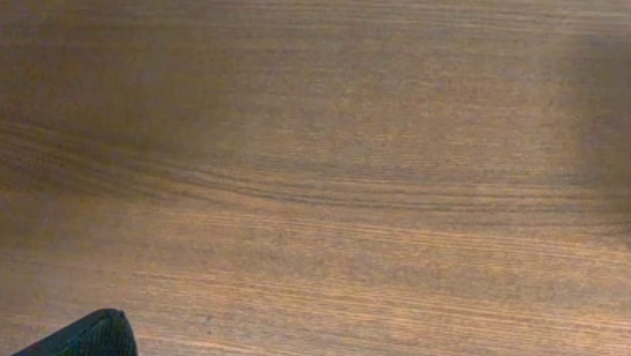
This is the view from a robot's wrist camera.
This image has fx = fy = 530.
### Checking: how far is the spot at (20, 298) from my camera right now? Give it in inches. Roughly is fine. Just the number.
17

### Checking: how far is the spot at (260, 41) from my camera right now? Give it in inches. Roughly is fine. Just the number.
19

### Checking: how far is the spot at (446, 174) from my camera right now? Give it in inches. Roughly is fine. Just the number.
15

